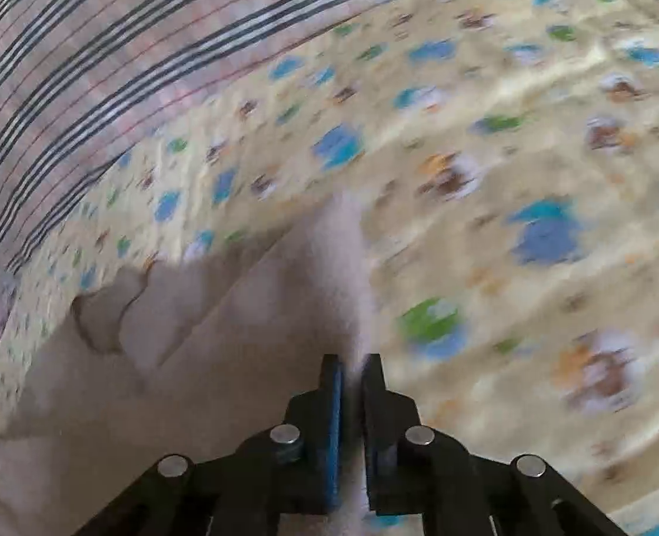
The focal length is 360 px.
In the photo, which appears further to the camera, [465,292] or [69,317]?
[69,317]

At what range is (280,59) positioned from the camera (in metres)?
0.331

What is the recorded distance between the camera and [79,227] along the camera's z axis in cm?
40.7

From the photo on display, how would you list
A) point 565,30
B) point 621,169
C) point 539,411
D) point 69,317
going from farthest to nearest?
point 69,317 → point 565,30 → point 621,169 → point 539,411

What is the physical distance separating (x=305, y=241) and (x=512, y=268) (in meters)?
0.092

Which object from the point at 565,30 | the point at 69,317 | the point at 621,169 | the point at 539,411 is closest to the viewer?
the point at 539,411

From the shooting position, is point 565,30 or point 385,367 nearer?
point 385,367

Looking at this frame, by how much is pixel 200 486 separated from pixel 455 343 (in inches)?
4.06

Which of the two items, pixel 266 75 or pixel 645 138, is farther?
pixel 266 75

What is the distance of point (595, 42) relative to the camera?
0.159 meters

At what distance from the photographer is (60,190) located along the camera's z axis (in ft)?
1.445

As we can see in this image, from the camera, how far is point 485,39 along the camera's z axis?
7.88 inches

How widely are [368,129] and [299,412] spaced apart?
0.181 metres

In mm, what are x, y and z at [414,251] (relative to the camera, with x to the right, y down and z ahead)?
(39, -7, 163)

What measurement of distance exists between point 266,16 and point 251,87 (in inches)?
3.22

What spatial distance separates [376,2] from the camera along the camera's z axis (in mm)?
295

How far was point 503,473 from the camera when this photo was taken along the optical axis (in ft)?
0.212

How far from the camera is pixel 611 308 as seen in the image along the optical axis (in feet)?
0.333

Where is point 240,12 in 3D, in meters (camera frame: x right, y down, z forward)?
(-0.097, -0.267, 0.303)

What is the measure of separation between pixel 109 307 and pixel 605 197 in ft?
1.160

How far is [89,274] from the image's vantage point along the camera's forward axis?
34.4 centimetres

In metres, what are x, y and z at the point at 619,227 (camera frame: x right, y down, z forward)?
(0.118, -0.017, 0.112)

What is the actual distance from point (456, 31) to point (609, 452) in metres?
0.274
